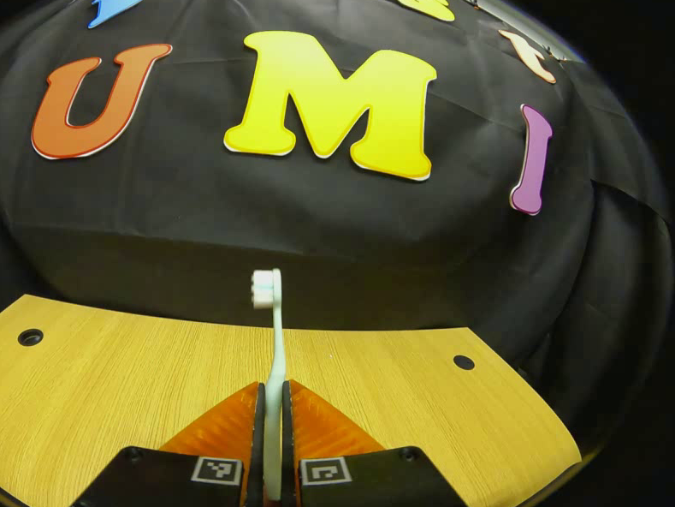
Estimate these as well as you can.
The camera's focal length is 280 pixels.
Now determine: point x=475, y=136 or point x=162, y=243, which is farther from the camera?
Point x=475, y=136.
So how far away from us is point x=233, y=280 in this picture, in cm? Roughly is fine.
Around 42 cm.
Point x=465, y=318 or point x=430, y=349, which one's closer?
Point x=430, y=349.
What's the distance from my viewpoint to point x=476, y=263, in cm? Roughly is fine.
Around 54 cm.
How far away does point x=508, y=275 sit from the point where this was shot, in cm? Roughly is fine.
Around 56 cm.
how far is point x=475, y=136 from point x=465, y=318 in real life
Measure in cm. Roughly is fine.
Around 44 cm.
